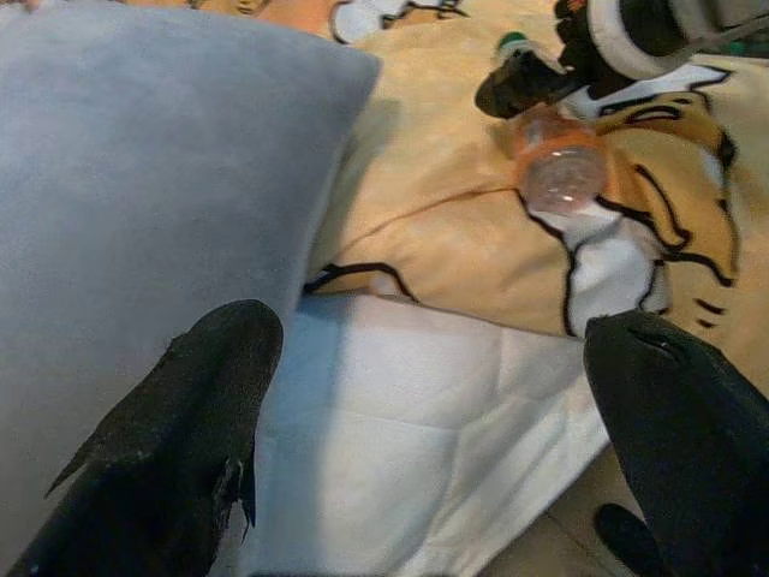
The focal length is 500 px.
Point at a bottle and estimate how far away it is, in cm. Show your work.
Pixel: (559, 153)
Edges: (558, 111), (562, 214)
Apparent size = sqrt((562 - 558)**2 + (214 - 111)**2) = 103 px
Actual size ~ 6.6 cm
Distance = focal length * actual size / apparent size = 500 * 6.6 / 103 = 32.0 cm
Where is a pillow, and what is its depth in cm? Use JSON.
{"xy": [172, 141], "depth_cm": 21.6}
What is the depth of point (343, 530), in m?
0.284
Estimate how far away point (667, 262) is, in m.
0.323
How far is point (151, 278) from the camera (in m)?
0.194
